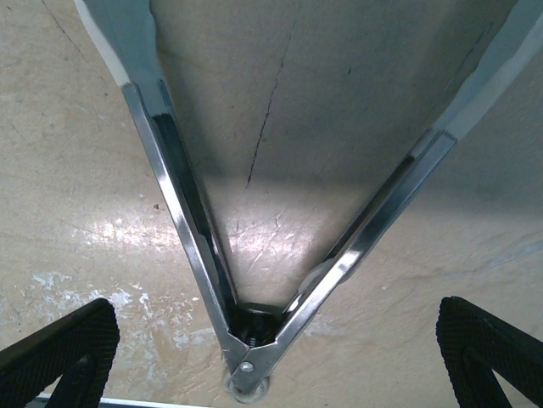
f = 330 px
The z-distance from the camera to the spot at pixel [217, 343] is 16.7 centimeters.
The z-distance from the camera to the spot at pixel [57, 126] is 13.9 centimeters.
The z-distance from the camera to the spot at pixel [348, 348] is 16.3 centimeters.
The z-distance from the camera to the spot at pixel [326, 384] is 17.1 centimeters.
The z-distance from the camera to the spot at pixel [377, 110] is 13.0 centimeters.
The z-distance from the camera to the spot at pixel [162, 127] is 12.2 centimeters.
